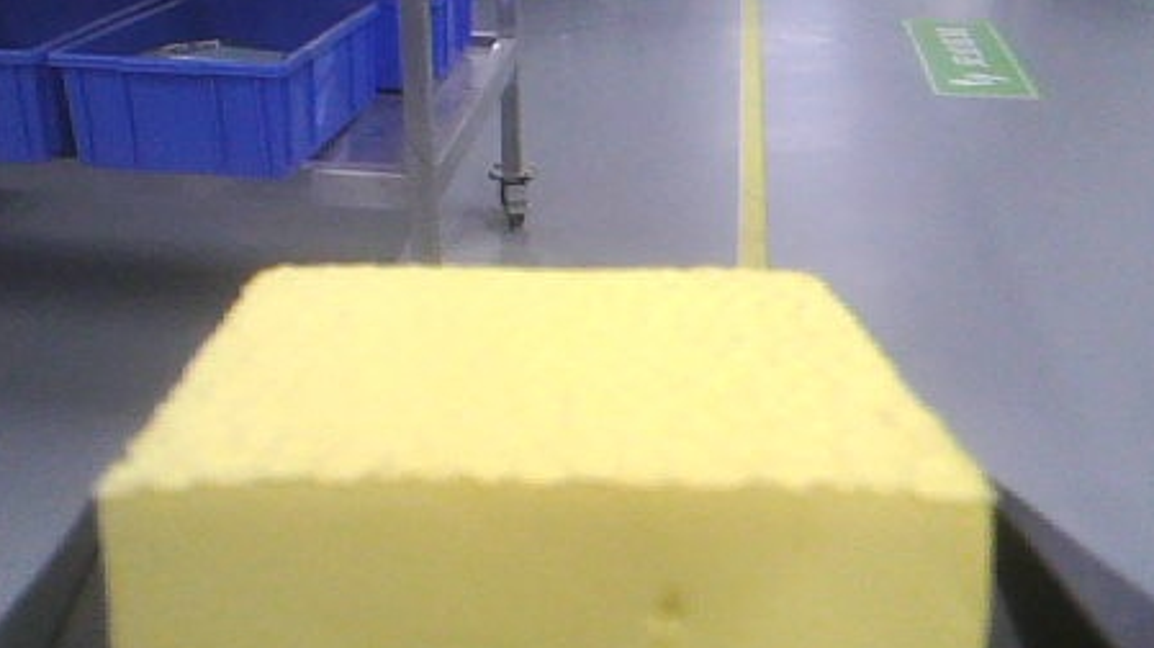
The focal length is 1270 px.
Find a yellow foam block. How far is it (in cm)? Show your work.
Pixel: (546, 394)
Opposite edges: (101, 573), (993, 573)
Span in the image = 993 - 101 = 892 px
True span ≈ 5.2 cm
Distance from the camera = focal length · true span / span in the image = 1270 · 5.2 / 892 = 7.4 cm
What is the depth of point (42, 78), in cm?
175.3
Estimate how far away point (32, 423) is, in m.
1.883
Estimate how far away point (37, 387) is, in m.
1.971
